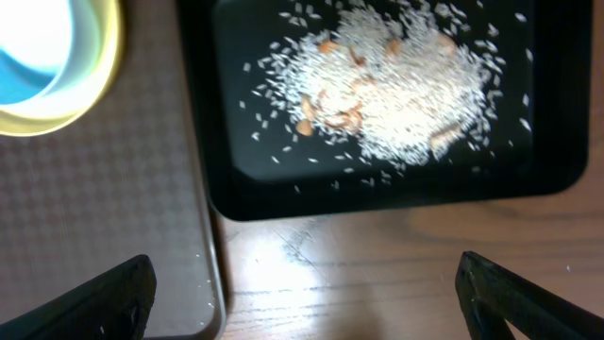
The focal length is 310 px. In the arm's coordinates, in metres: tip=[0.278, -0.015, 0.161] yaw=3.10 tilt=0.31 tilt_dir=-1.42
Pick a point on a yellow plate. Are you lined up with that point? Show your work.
Yellow plate: at (20, 127)
Spot straight below the gripper: (312, 183)
Offset right in the picture ≈ -0.253 m
Offset up in the picture ≈ 0.048 m
Picture right, in the arm's axes = (cos(yaw), sin(yaw)) = (cos(3.10), sin(3.10)) = (-0.999, 0.042)
Picture up, in the arm's axes = (-sin(yaw), cos(yaw)) = (-0.042, -0.999)
Move = offset right × picture right + offset up × picture up = -0.253 × (-0.999, 0.042) + 0.048 × (-0.042, -0.999) = (0.251, -0.059) m
New position = tip + move = (0.278, -0.015) + (0.251, -0.059) = (0.529, -0.074) m
Length of the move = √(0.251² + (-0.059)²) = 0.258 m
Lined up (within 0.02 m)? 0.258 ≥ 0.02, so no
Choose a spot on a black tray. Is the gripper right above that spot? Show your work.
Black tray: at (231, 28)
Spot straight below the gripper: (312, 183)
Offset right in the picture ≈ -0.067 m
Offset up in the picture ≈ 0.128 m
Picture right, in the arm's axes = (cos(yaw), sin(yaw)) = (cos(3.10), sin(3.10)) = (-0.999, 0.042)
Picture up, in the arm's axes = (-sin(yaw), cos(yaw)) = (-0.042, -0.999)
Move = offset right × picture right + offset up × picture up = -0.067 × (-0.999, 0.042) + 0.128 × (-0.042, -0.999) = (0.062, -0.131) m
New position = tip + move = (0.278, -0.015) + (0.062, -0.131) = (0.340, -0.146) m
Length of the move = √(0.062² + (-0.131)²) = 0.145 m
Lined up (within 0.02 m)? 0.145 ≥ 0.02, so no
